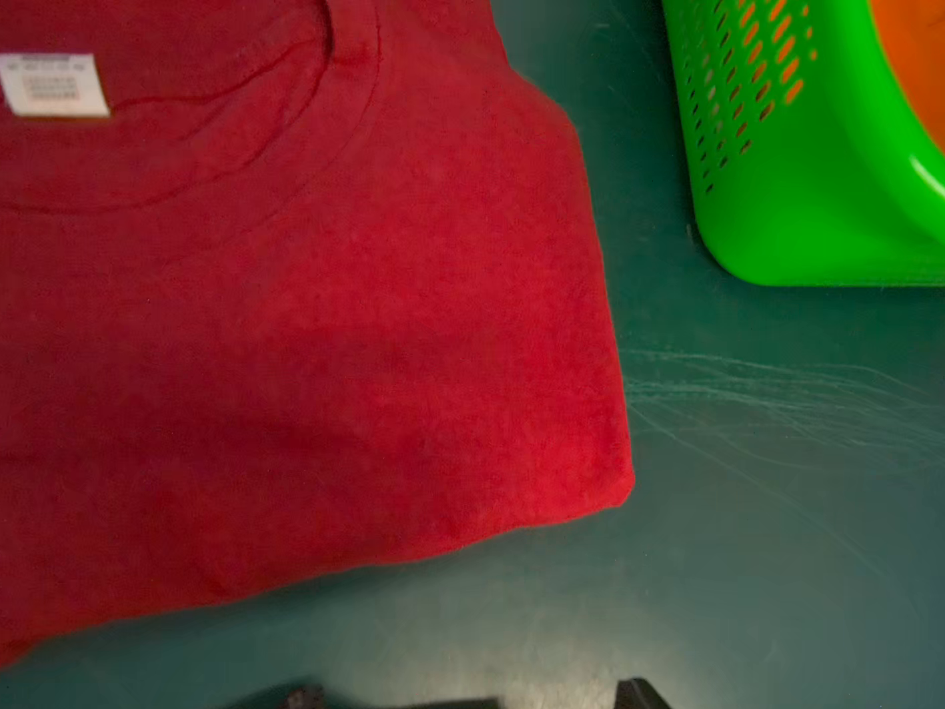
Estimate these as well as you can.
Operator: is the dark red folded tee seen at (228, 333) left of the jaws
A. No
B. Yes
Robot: B. Yes
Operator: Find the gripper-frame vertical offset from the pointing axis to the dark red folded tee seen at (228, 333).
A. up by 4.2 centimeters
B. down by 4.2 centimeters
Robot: A. up by 4.2 centimeters
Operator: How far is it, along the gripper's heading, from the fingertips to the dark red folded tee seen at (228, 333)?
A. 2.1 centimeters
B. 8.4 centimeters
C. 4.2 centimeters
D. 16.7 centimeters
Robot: B. 8.4 centimeters
